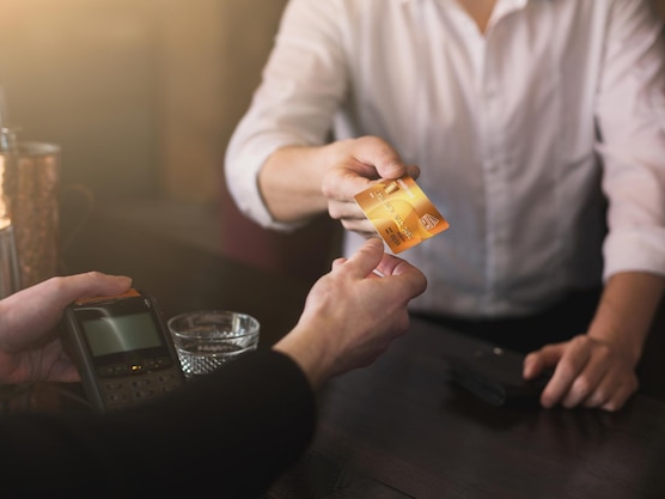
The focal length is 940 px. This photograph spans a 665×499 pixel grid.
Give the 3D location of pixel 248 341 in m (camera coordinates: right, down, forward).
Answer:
(-0.09, 0.10, 1.04)

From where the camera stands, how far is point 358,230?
1.20m

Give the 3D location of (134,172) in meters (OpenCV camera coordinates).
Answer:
(-1.00, -0.39, 4.76)

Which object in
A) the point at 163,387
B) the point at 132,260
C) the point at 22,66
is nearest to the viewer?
the point at 163,387

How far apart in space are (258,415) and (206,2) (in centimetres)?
397

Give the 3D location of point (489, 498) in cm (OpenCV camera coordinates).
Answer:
(15, 24, 92)

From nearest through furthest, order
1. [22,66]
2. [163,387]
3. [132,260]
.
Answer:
[163,387]
[132,260]
[22,66]

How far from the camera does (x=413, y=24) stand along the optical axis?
1.74 metres

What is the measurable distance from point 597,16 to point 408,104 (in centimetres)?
37

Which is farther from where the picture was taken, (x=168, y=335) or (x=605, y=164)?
(x=605, y=164)

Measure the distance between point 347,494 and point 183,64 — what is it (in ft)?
13.0

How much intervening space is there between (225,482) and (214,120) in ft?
13.1

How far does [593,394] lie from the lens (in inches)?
45.8

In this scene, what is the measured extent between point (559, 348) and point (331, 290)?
466mm

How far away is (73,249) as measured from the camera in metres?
1.58

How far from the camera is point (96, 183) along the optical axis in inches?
185

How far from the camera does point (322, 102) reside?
5.62ft

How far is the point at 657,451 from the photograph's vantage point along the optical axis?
1.05m

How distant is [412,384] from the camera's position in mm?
1195

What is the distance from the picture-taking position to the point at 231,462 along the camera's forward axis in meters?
0.74

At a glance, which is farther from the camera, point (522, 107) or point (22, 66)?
point (22, 66)

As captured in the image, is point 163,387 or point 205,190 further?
point 205,190

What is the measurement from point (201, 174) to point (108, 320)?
12.6 feet
